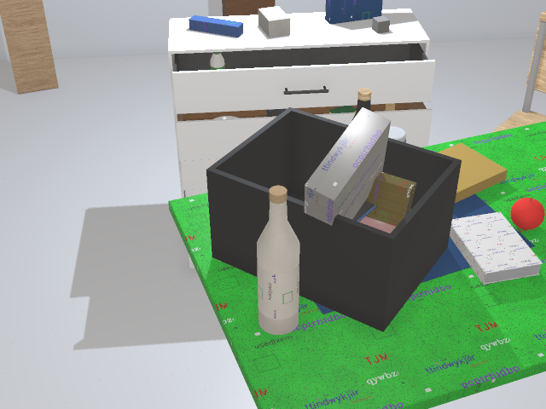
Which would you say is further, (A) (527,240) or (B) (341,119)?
(B) (341,119)

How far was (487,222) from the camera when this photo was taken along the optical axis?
165.7 centimetres

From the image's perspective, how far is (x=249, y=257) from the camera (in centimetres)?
154.6

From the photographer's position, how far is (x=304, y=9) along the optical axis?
438.2 centimetres

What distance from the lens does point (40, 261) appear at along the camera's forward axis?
2.94 metres

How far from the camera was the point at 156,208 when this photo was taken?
10.566 feet

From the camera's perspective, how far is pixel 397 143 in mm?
1561

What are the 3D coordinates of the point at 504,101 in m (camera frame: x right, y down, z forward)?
(1.193, -0.529, 3.961)

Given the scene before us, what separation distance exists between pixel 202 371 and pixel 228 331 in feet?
3.61

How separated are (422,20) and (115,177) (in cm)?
212.9

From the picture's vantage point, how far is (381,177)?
150.3 centimetres

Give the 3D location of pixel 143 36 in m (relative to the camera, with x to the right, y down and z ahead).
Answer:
(-0.737, -0.961, 4.387)

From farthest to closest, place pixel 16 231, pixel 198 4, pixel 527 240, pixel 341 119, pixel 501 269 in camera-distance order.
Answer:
pixel 198 4 > pixel 16 231 > pixel 341 119 > pixel 527 240 > pixel 501 269

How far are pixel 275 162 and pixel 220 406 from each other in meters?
1.00

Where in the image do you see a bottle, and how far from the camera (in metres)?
[278, 269], 1.338 metres

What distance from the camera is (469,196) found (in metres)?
1.79

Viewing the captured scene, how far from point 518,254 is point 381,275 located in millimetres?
372
